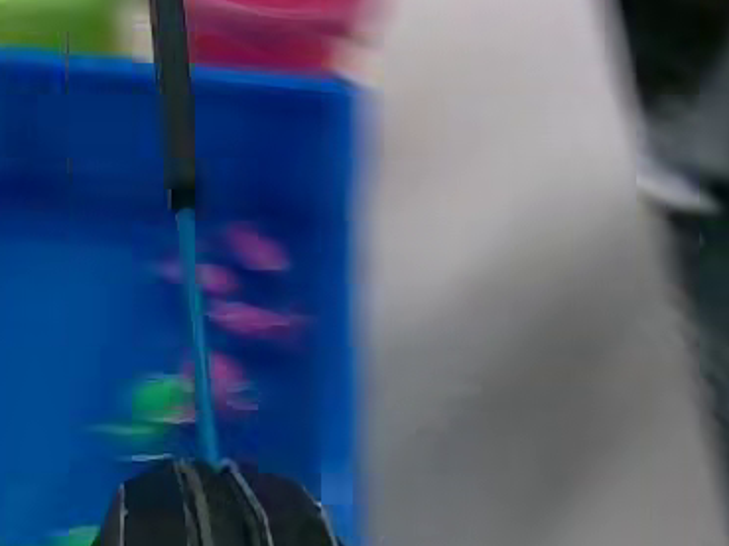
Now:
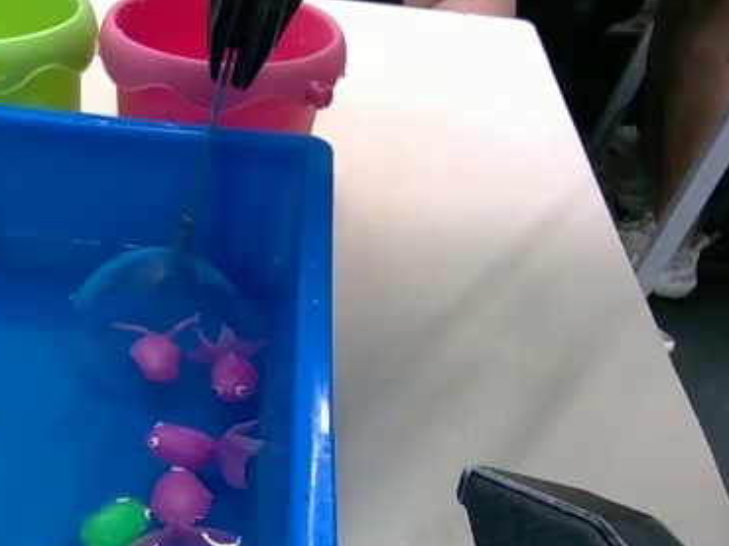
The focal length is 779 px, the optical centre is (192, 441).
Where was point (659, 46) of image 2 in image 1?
out of view
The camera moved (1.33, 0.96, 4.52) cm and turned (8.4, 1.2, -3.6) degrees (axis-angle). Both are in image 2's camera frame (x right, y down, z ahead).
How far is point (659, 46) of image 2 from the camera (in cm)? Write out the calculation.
In image 1: out of view, so can't triangulate
Depth ≈ 104.0 cm
